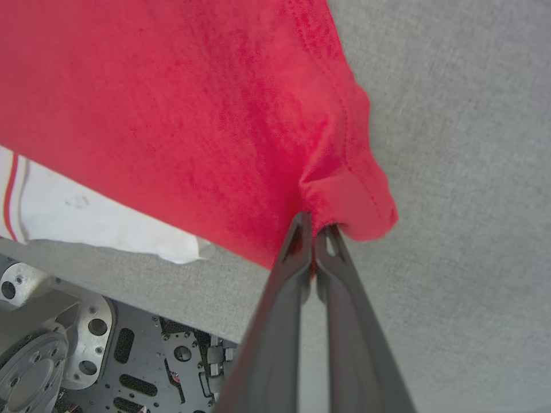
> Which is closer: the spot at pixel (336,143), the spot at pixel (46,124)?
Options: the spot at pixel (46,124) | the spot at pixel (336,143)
the spot at pixel (336,143)
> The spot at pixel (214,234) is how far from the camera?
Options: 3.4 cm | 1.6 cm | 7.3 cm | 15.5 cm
15.5 cm
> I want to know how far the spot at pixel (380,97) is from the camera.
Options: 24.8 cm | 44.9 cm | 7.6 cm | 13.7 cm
13.7 cm
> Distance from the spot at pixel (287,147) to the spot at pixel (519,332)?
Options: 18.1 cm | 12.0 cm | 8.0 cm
18.1 cm
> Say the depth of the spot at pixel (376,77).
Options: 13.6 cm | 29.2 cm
13.6 cm
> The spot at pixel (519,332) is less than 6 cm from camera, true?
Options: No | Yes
No
